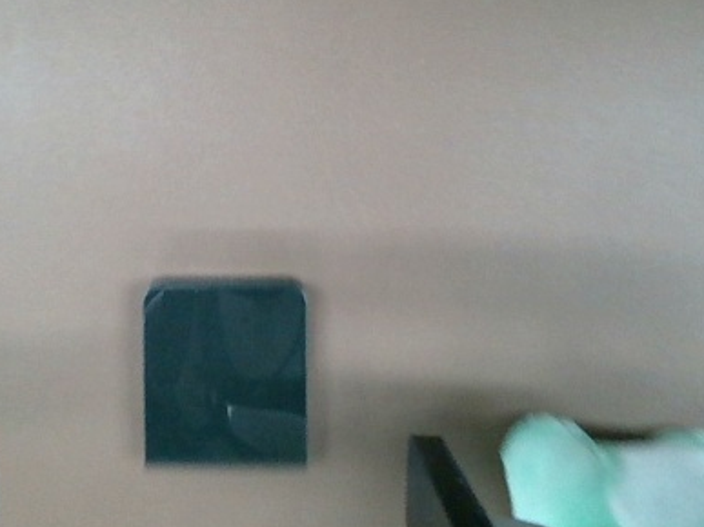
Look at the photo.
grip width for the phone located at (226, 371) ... 7.5 cm
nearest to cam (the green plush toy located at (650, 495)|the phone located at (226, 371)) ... the green plush toy
